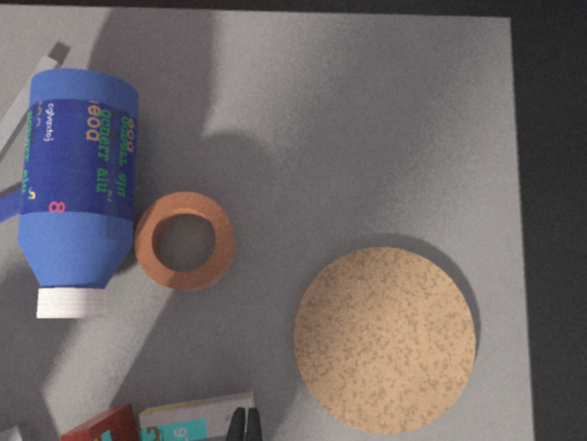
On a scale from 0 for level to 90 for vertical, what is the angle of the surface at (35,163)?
about 29°
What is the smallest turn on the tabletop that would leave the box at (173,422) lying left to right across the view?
about 9°
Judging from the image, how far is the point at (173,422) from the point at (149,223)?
about 0.10 m
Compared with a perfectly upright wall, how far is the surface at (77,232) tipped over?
about 68°
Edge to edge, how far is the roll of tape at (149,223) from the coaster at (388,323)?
about 0.04 m
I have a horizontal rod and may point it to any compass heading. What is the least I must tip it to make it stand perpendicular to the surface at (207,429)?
about 90°
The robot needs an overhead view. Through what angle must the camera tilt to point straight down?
about 10°
